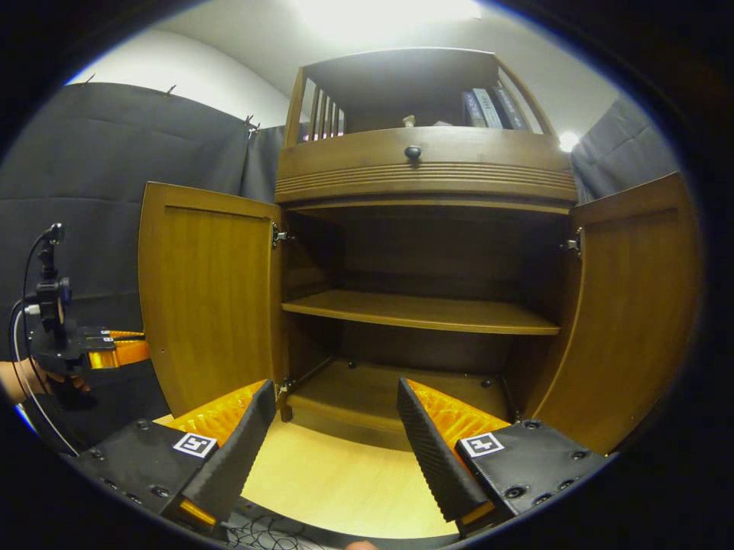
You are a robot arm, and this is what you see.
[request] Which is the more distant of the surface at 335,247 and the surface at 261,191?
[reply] Comparing the surface at 261,191 and the surface at 335,247, the more distant object is the surface at 261,191.
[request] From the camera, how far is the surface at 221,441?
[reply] The camera's distance to the surface at 221,441 comes out to 6.4 cm.
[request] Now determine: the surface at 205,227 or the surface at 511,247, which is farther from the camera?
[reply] As for the surface at 205,227 and the surface at 511,247, the farther away is the surface at 511,247.
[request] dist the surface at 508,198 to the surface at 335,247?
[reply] The 3D distance between the surface at 508,198 and the surface at 335,247 comes to 52.0 cm.
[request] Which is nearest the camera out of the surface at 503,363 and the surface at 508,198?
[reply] Checking the surface at 503,363 against the surface at 508,198, the one with less depth is the surface at 508,198.
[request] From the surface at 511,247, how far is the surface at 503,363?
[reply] The 3D distance between the surface at 511,247 and the surface at 503,363 comes to 41.8 cm.
